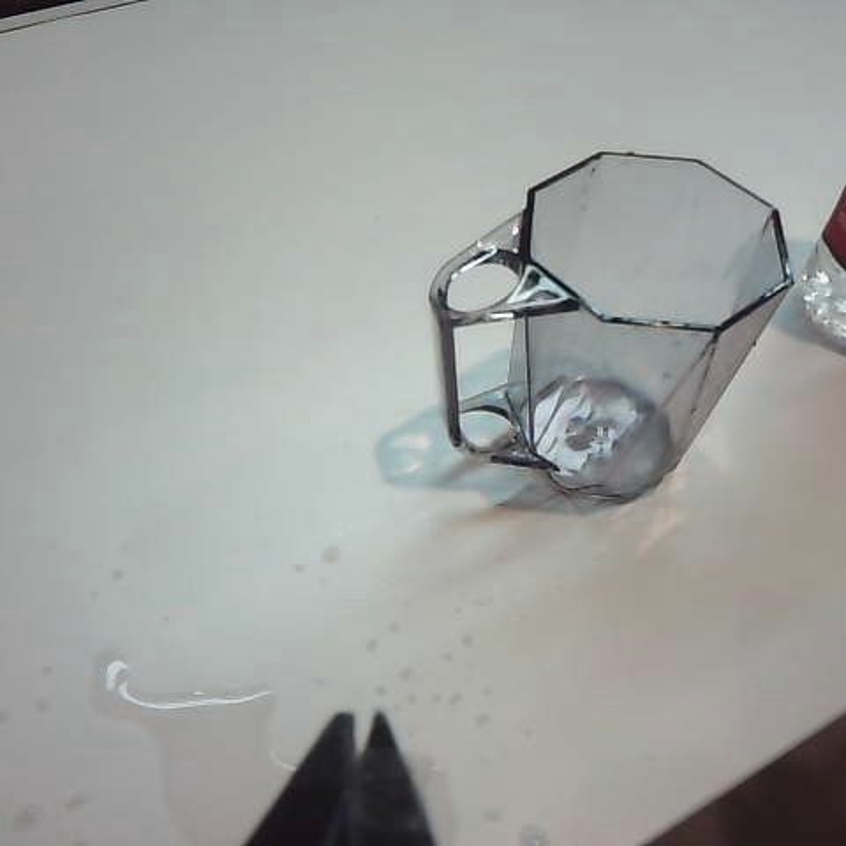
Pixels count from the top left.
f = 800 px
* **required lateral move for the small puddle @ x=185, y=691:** Left.
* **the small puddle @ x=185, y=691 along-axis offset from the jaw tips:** 11.9 centimeters.
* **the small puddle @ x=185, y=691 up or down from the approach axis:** Down.
